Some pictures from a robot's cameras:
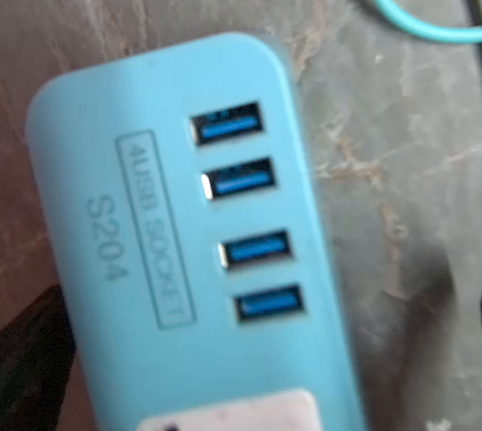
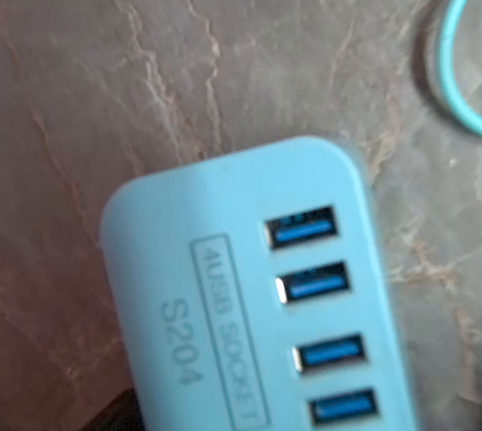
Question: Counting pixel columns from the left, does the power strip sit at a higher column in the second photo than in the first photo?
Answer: yes

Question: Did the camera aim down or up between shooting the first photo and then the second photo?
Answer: up

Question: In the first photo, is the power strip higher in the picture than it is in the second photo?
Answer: yes

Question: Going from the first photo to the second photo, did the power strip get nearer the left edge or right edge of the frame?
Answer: right edge

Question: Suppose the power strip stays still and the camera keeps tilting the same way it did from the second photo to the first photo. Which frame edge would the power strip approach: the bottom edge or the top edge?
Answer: the top edge

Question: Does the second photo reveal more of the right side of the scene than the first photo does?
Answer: no

